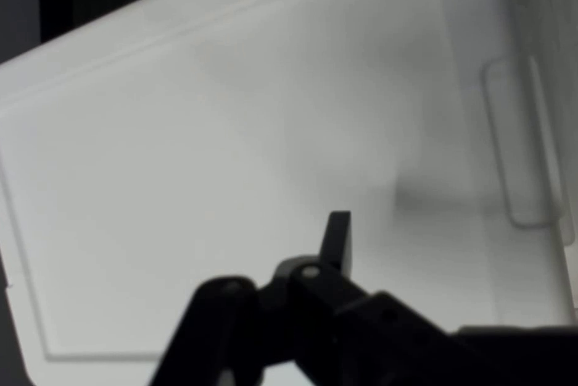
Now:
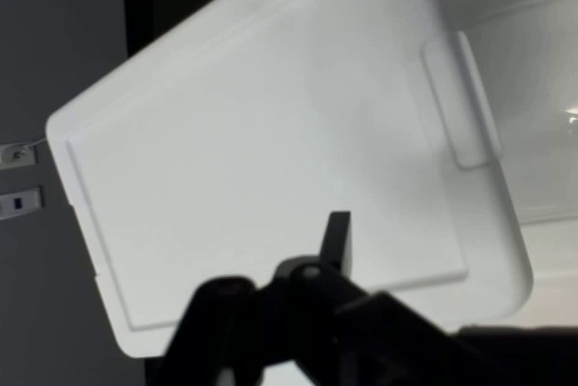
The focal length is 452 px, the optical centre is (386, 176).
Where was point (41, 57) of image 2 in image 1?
out of view
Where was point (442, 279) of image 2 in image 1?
hidden
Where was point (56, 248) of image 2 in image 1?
out of view
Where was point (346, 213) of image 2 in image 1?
on the gripper
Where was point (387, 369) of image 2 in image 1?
on the gripper
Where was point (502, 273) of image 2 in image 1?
hidden
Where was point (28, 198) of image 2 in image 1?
out of view
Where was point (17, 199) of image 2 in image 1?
out of view
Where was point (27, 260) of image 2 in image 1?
out of view
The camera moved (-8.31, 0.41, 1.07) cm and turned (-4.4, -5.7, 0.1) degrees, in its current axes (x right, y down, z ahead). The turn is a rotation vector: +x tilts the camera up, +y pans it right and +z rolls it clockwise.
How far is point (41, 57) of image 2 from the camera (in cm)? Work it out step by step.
Match in image 1: out of view, so can't triangulate
Estimated depth ≈ 127.0 cm
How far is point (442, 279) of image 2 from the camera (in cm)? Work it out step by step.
Match in image 1: hidden, so can't triangulate
Estimated depth ≈ 22.1 cm
